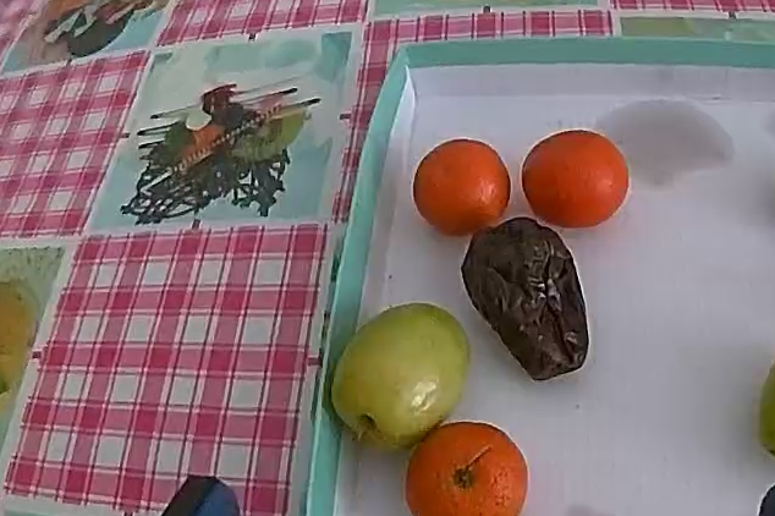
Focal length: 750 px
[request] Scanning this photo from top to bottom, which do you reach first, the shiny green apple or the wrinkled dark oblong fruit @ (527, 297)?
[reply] The wrinkled dark oblong fruit
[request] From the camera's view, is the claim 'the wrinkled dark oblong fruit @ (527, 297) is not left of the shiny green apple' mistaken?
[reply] No
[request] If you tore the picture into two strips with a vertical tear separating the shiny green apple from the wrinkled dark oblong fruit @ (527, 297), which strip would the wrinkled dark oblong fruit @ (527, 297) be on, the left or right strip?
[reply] Right
